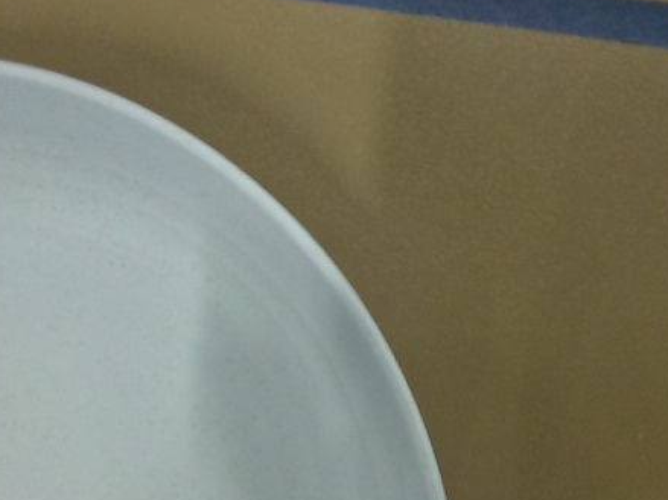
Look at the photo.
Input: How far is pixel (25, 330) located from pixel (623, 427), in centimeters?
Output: 14.3cm
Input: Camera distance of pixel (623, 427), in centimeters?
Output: 15.8cm
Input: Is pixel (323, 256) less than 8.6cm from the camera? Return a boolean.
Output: false
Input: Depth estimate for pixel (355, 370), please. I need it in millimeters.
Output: 146mm
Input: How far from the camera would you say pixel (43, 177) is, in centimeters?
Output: 16.4cm
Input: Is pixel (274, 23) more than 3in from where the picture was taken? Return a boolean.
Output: true
